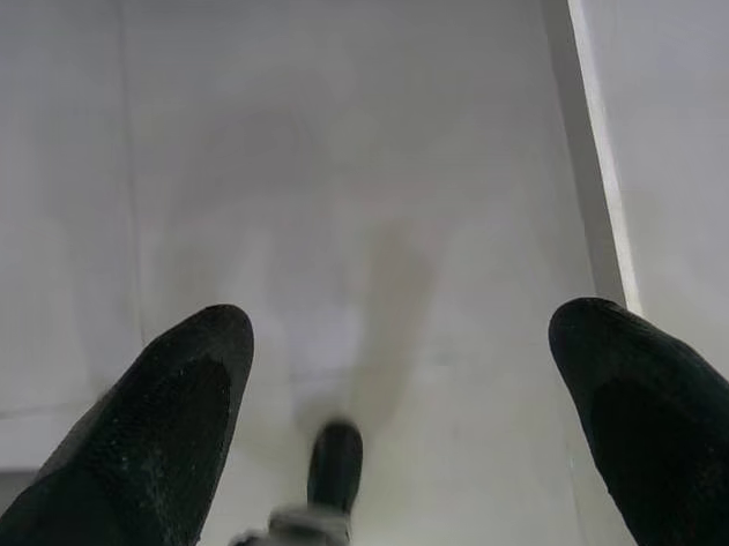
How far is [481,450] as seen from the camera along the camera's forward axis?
65.1 centimetres

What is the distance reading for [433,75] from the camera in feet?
2.77

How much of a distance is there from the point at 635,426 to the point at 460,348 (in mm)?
614

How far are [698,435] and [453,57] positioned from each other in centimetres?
89.1

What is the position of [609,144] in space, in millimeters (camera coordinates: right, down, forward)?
(341, -178, 648)

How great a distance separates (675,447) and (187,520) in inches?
2.72

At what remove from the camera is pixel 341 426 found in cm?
66.0

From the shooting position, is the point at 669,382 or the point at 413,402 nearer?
the point at 669,382

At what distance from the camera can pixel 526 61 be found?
0.81m

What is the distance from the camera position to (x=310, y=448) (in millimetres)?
663

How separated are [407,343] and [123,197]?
537 millimetres

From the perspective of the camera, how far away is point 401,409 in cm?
66.1

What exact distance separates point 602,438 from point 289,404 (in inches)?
24.76

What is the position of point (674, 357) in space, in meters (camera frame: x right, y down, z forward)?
(0.047, 0.013, 0.070)

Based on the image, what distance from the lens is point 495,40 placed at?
32.57 inches

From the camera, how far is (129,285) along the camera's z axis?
0.74 metres

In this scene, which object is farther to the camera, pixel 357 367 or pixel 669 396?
pixel 357 367

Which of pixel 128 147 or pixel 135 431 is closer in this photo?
pixel 135 431

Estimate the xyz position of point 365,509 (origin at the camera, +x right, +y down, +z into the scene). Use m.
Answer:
(0.001, 0.324, 0.639)

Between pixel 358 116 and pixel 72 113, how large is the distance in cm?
52.1

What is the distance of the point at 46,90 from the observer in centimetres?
85.5
